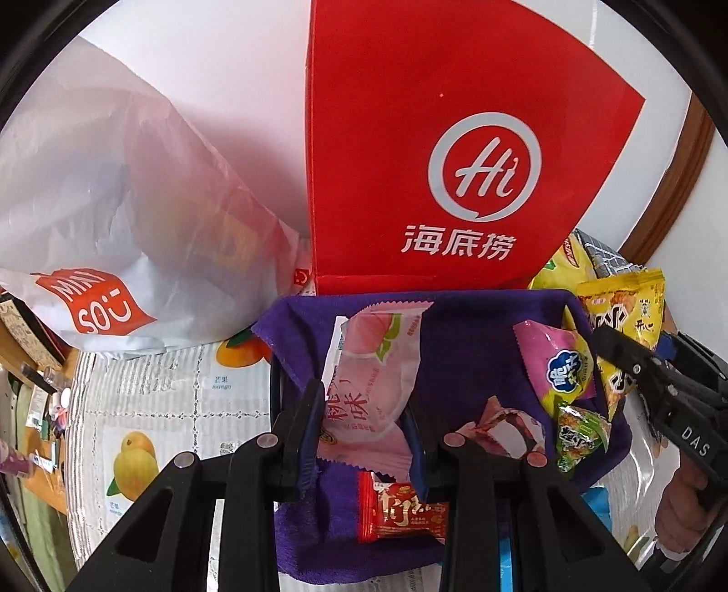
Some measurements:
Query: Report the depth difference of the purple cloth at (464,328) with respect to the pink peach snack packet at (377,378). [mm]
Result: 162
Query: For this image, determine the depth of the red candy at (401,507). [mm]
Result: 146
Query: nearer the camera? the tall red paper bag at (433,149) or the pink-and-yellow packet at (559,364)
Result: tall red paper bag
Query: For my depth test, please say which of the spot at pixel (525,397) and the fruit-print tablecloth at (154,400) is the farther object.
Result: spot at pixel (525,397)
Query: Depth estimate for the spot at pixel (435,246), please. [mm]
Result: 201
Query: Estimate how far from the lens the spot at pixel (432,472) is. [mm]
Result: 67
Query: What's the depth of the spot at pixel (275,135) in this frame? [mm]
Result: 211
